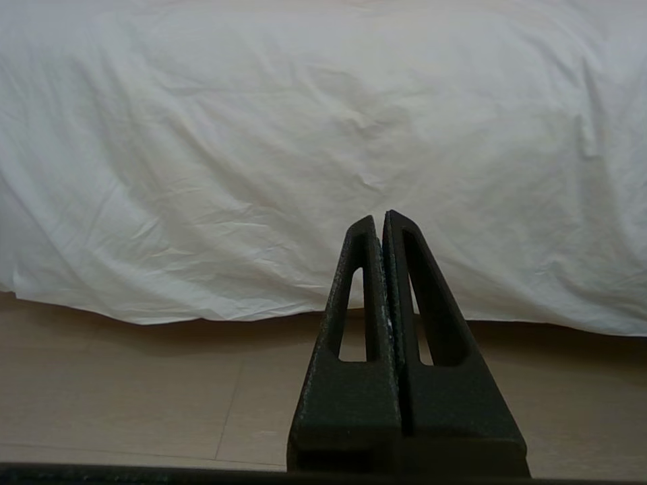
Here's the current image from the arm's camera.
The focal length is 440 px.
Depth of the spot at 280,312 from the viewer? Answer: 725 mm
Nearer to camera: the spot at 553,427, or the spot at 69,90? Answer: the spot at 69,90
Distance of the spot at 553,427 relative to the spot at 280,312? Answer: 509 mm
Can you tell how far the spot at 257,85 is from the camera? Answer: 577 mm
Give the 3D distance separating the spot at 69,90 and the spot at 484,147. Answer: 549 mm
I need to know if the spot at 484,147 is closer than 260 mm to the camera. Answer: nope
